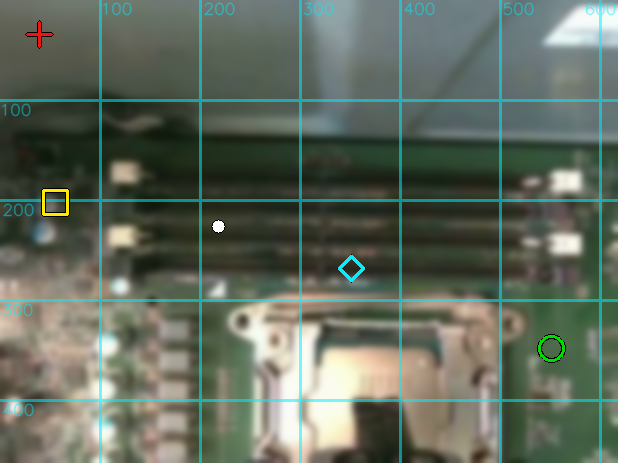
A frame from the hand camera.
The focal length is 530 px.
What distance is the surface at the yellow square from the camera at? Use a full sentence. As far as I can tell, the surface at the yellow square is 7.2 inches from the camera.
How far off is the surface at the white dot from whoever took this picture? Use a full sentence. The estimated depth of the surface at the white dot from the camera is 7.3 inches.
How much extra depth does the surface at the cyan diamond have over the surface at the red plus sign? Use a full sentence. Subtracting the depth of the surface at the red plus sign from that of the surface at the cyan diamond gives 3.4 inches.
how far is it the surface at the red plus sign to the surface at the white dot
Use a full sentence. The real-world distance between the surface at the red plus sign and the surface at the white dot is approximately 3.8 inches.
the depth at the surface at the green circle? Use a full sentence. Along the camera's viewing axis, the surface at the green circle is 7.2 inches out.
